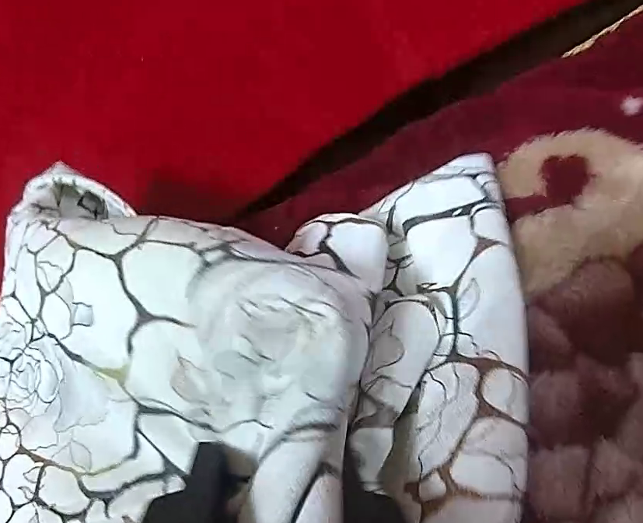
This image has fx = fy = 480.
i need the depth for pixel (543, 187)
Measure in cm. 16cm
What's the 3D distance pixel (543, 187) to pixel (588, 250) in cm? 3cm
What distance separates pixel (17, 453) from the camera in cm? 12cm
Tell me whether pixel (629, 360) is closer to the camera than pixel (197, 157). yes
